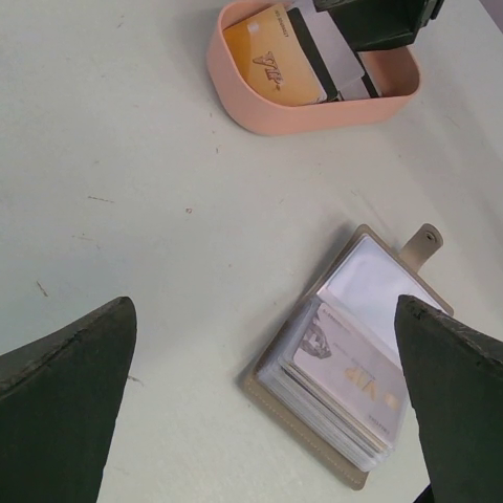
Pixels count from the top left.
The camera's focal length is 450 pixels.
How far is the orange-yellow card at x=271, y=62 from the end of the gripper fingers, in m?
0.258

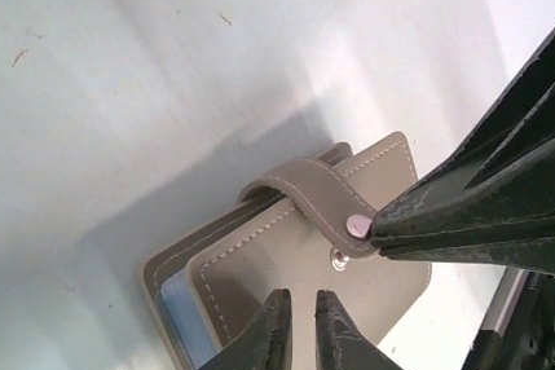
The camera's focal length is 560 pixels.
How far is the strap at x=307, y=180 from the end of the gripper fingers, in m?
0.035

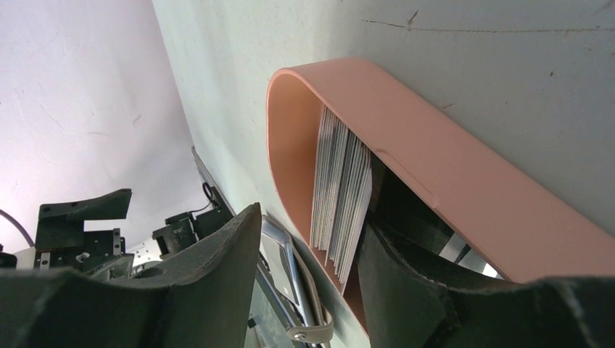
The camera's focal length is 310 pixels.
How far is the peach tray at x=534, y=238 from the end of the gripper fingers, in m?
0.090

